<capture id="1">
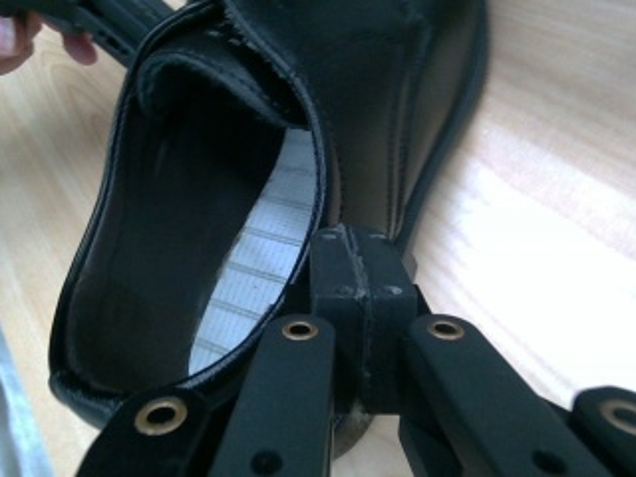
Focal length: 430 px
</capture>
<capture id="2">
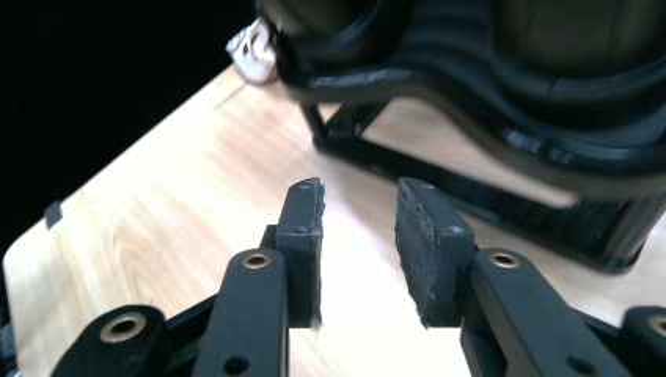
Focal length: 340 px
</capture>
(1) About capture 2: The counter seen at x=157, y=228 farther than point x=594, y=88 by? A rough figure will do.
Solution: 0.23 metres.
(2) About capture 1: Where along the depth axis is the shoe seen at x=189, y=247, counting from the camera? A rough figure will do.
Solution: 0.19 metres.
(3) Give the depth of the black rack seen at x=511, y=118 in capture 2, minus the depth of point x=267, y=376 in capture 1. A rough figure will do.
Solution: 0.10 metres.
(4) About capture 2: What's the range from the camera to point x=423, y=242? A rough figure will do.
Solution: 0.08 metres.
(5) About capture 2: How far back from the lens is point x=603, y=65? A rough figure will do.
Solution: 0.13 metres.
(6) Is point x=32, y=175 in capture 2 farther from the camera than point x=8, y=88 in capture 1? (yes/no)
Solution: Yes.
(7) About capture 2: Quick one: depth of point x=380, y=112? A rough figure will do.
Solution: 0.36 metres.
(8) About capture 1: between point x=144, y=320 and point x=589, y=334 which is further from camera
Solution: Point x=144, y=320.
